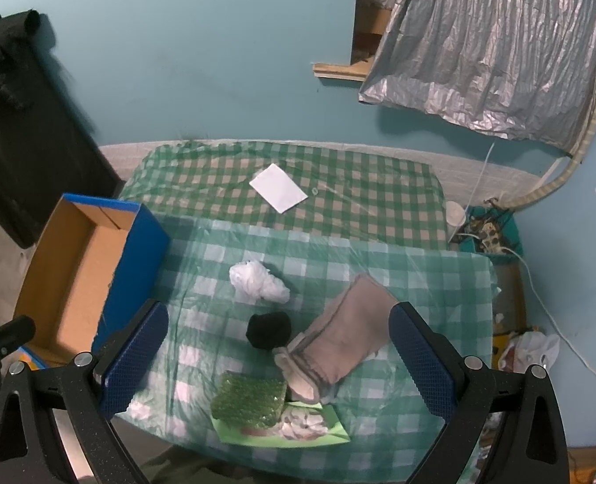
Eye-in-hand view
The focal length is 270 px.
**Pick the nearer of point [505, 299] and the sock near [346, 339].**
the sock near [346, 339]

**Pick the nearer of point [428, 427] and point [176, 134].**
point [428, 427]

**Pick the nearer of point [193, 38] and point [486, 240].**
point [193, 38]

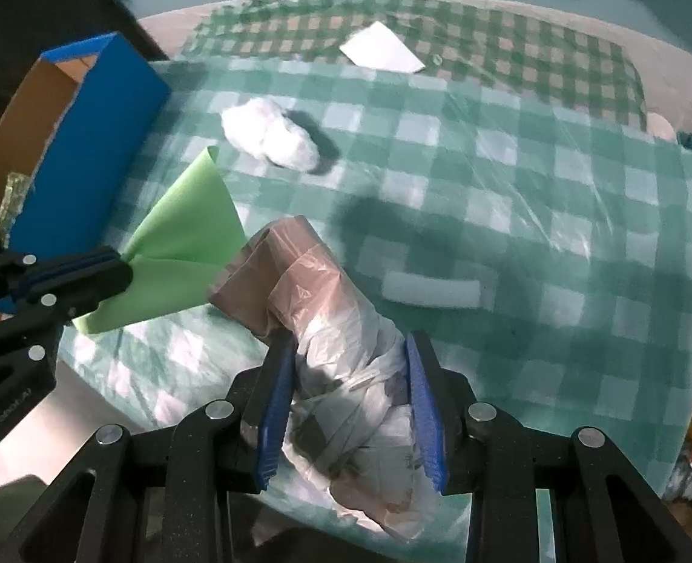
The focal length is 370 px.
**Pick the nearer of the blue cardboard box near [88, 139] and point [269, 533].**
point [269, 533]

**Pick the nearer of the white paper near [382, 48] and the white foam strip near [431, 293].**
the white foam strip

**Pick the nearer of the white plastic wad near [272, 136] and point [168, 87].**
the white plastic wad near [272, 136]

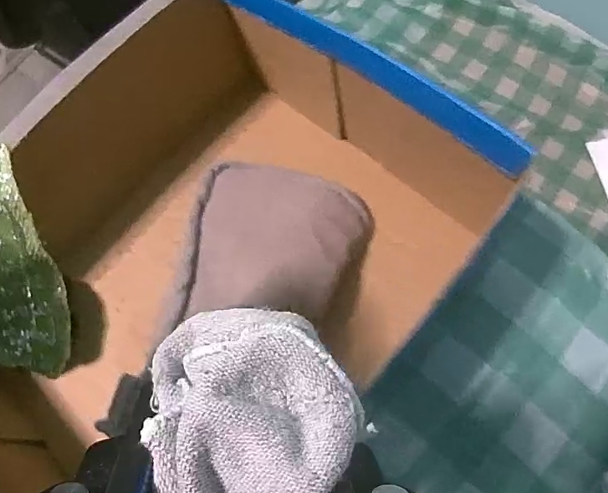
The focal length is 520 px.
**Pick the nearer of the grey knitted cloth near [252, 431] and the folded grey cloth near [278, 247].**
the grey knitted cloth

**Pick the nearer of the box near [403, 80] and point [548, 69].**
the box near [403, 80]

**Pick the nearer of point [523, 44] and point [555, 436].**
point [555, 436]

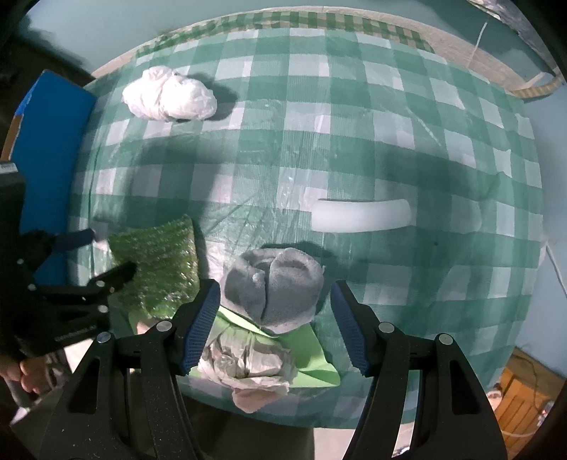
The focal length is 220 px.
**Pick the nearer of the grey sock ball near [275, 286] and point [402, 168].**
the grey sock ball near [275, 286]

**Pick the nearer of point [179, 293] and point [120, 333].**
point [179, 293]

